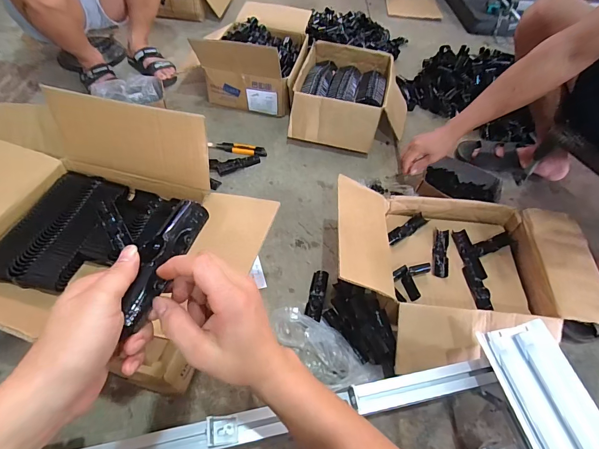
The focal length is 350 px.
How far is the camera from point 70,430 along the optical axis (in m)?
0.622

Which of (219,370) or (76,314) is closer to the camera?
(76,314)

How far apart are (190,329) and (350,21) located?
1603 mm

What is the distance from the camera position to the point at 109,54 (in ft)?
4.463

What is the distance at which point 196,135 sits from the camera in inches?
22.56

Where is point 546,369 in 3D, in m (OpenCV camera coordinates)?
(0.376, 0.221, 0.527)

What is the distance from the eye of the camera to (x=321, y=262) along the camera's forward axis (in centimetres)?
86.5

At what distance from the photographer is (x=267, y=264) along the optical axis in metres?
0.851

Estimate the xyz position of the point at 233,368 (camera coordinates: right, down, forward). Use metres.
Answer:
(-0.053, 0.116, 0.279)

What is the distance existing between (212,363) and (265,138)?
3.167ft

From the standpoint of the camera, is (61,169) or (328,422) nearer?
(328,422)

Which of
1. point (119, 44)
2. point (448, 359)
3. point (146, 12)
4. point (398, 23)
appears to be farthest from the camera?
point (398, 23)

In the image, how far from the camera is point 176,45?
4.834 ft

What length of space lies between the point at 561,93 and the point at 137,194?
3.507 feet

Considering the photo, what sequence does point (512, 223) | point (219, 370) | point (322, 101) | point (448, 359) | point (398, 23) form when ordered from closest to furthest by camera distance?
1. point (219, 370)
2. point (448, 359)
3. point (512, 223)
4. point (322, 101)
5. point (398, 23)

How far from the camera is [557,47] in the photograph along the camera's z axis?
2.337 feet

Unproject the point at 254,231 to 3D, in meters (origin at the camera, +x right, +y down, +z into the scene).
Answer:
(-0.071, 0.012, 0.551)

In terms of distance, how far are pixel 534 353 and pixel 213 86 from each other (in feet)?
3.638

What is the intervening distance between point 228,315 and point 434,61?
1.447 meters

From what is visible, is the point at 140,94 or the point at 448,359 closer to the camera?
the point at 448,359

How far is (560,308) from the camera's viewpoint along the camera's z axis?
0.684 m

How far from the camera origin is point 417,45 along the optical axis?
1532mm

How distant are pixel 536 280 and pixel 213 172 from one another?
852mm
